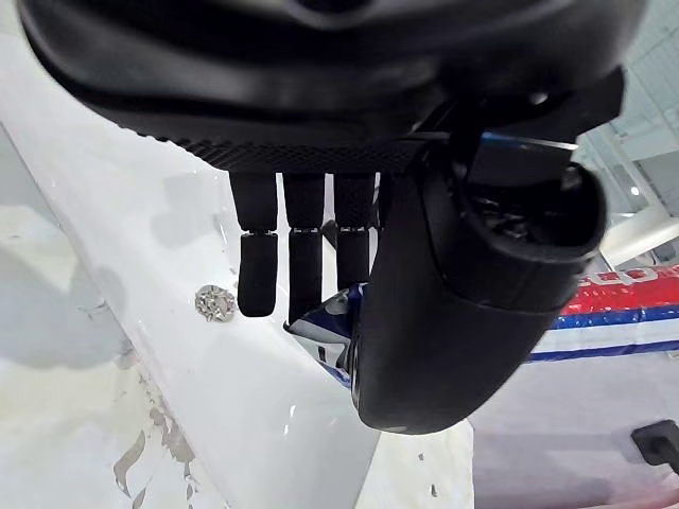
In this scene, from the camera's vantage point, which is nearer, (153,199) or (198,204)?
(153,199)

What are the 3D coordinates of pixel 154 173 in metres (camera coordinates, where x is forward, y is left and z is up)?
(0.354, 0.221, 0.104)

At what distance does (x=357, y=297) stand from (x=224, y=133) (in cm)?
6.2

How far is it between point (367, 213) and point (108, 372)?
17.4cm

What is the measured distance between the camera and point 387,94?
0.048m

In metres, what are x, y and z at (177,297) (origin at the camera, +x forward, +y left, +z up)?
(0.324, 0.179, -0.031)

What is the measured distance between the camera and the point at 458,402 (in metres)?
0.072

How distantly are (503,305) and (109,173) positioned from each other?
1.216ft

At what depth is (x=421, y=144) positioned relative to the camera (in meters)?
0.063

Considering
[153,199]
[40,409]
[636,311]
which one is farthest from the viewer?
[153,199]

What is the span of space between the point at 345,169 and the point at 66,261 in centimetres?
21.4

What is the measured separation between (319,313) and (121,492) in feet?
0.501

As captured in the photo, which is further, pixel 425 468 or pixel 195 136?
pixel 425 468

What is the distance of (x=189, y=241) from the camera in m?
0.376

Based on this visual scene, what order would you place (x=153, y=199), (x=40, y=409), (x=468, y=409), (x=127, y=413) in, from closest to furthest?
(x=468, y=409) → (x=40, y=409) → (x=127, y=413) → (x=153, y=199)

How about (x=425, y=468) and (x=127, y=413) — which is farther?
(x=425, y=468)

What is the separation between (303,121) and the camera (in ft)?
0.179

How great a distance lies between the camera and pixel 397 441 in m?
0.378

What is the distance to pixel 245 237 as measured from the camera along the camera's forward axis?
0.135 metres

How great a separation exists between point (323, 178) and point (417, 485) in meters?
0.379

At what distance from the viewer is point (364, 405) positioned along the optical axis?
88 millimetres

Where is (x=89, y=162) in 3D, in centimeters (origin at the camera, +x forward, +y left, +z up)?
(28.4, 23.6, 9.3)

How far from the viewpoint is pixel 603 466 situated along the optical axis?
0.521m
